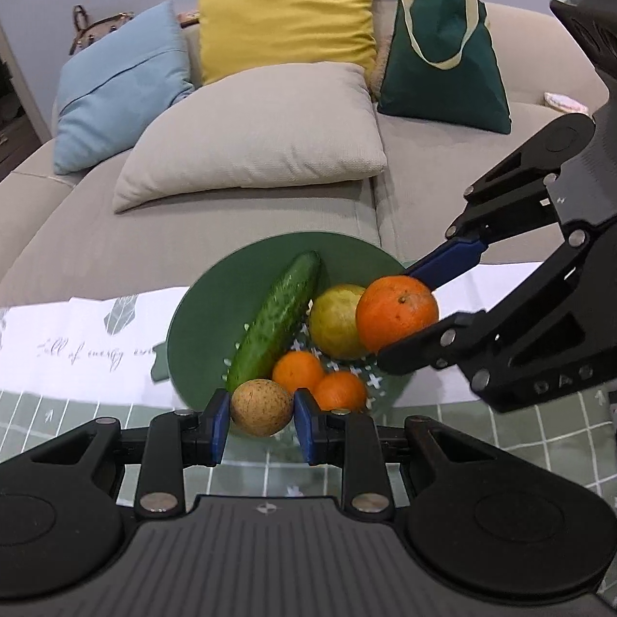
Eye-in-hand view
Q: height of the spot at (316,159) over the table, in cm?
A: 6.1 centimeters.
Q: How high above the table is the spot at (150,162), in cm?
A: 7.6 centimeters.
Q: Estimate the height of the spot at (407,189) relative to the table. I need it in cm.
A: 0.0 centimeters.
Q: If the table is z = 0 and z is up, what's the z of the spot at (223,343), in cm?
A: 2.7 centimeters.
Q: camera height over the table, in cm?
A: 28.2 centimeters.
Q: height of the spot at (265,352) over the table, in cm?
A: 4.2 centimeters.
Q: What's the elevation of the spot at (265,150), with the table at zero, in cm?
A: 7.3 centimeters.
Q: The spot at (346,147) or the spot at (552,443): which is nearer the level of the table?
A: The spot at (552,443).
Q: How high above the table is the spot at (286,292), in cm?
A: 6.1 centimeters.
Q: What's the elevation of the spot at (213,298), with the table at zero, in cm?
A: 6.0 centimeters.
